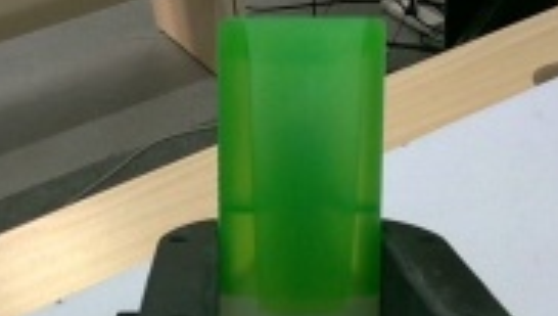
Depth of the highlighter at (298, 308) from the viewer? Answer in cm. 9.0
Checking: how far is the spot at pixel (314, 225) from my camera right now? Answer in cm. 9.0
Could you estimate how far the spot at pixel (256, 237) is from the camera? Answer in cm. 8.9
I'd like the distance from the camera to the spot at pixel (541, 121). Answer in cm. 38.9
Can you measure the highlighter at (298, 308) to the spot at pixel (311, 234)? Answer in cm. 1.0
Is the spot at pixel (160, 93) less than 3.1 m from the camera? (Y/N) Y.
